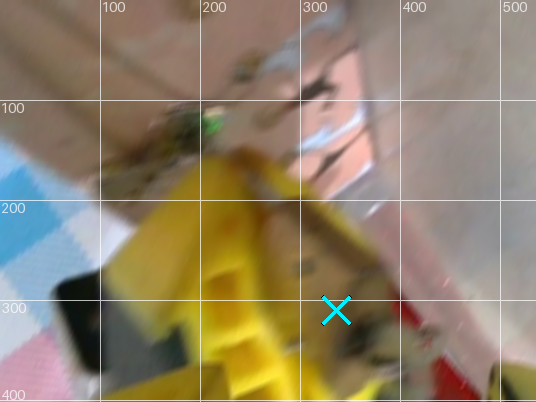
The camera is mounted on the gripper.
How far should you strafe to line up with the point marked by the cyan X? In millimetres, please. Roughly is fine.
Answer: left by 3 millimetres
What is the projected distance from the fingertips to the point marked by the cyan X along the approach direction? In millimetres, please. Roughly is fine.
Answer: 12 millimetres
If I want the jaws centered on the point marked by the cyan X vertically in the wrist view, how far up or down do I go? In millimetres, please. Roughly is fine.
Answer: up by 7 millimetres
